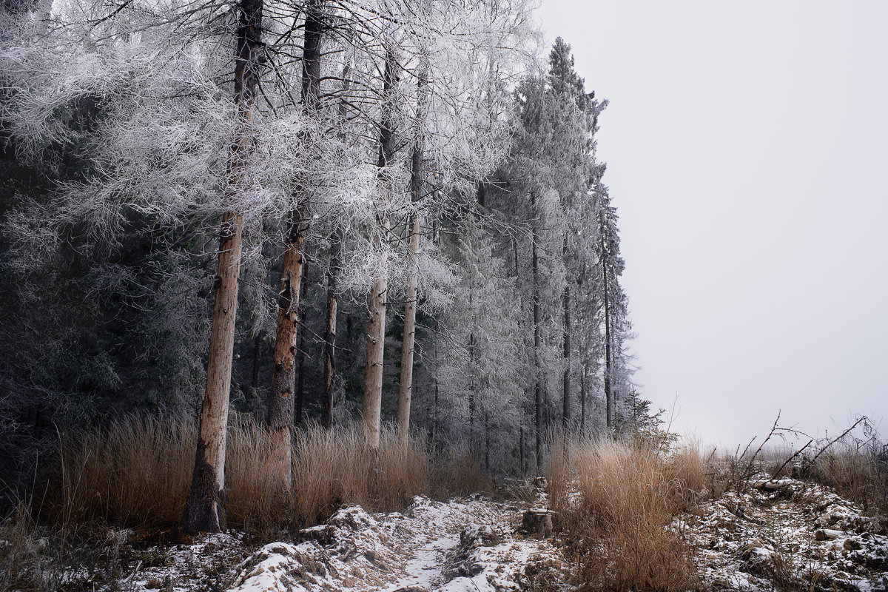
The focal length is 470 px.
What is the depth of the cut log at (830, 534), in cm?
388.7
